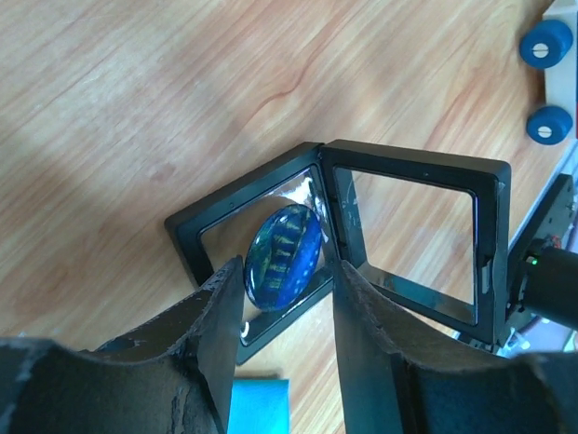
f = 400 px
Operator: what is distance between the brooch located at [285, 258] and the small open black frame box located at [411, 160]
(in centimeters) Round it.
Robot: About 6 centimeters.
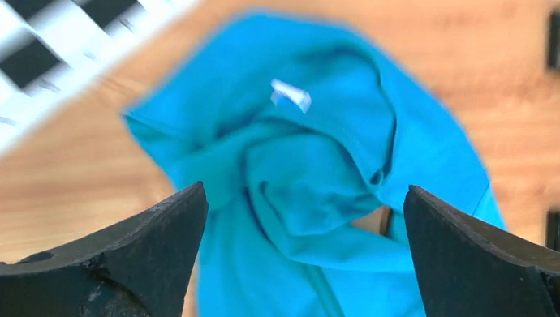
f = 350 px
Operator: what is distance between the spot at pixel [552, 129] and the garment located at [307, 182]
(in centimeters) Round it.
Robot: About 28 centimeters.
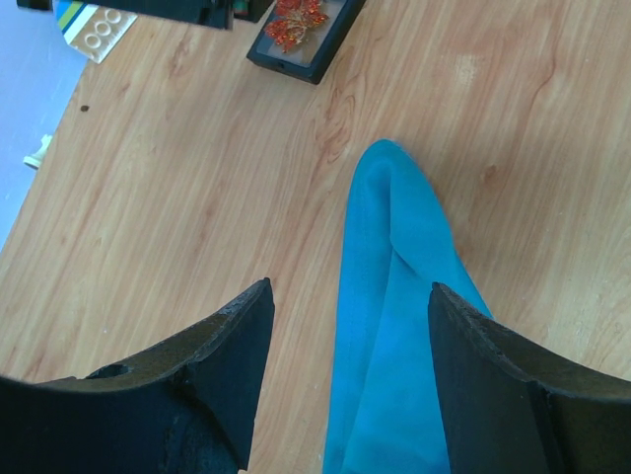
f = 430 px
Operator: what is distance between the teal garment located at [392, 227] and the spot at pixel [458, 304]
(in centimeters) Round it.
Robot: About 9 centimeters.
